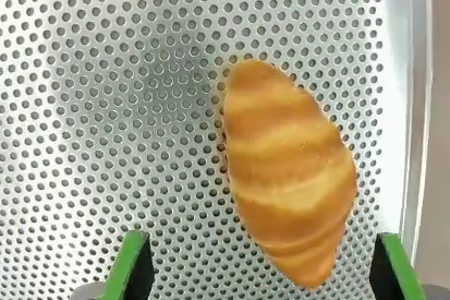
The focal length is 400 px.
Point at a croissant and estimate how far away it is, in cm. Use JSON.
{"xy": [286, 170], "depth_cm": 18.6}
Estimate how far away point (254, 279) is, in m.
0.256
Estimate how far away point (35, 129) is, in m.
0.194
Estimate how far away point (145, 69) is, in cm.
20.2
